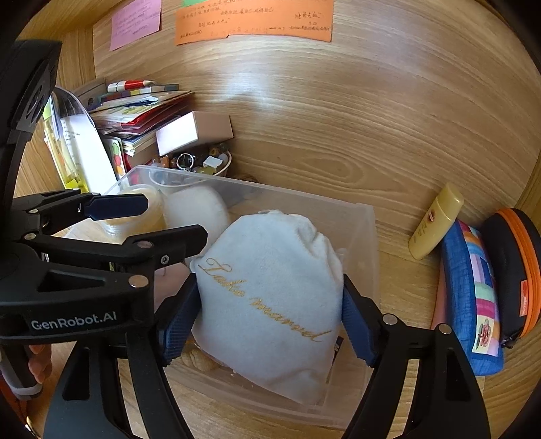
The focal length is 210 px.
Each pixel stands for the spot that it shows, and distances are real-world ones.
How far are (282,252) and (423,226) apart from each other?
0.209 meters

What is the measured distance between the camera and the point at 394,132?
18.1 cm

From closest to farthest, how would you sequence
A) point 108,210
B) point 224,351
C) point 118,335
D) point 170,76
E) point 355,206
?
point 118,335
point 224,351
point 108,210
point 355,206
point 170,76

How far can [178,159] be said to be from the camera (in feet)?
0.728

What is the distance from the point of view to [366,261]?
0.133 m

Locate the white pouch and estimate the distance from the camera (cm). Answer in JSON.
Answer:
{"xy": [270, 297], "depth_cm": 9.1}

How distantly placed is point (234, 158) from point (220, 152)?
3.7cm

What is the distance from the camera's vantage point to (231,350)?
0.087 m

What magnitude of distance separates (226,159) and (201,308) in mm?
194

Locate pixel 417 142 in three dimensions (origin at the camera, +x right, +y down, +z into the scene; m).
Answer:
(0.167, -0.091, 0.175)

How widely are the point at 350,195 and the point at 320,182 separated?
42 millimetres

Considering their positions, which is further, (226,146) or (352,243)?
(226,146)

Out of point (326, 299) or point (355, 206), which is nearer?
point (326, 299)

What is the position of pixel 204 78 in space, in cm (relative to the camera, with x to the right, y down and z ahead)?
(-8.3, -19.3, 21.7)

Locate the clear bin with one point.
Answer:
[366,243]

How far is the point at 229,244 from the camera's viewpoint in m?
0.106

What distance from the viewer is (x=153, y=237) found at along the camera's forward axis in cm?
9.1

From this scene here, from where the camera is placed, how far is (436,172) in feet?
0.598

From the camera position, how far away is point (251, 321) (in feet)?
0.290
